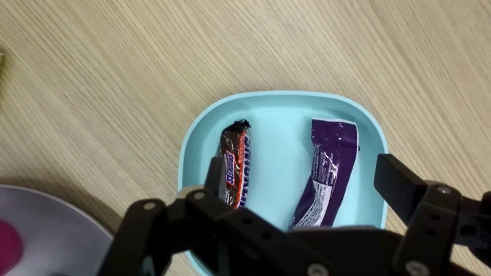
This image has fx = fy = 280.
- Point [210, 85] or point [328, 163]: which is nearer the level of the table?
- point [210, 85]
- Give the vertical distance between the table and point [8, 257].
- around 20 mm
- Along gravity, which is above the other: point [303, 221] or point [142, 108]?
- point [303, 221]
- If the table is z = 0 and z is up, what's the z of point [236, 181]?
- around 23 mm
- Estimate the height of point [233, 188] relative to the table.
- around 22 mm
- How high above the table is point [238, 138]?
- around 23 mm
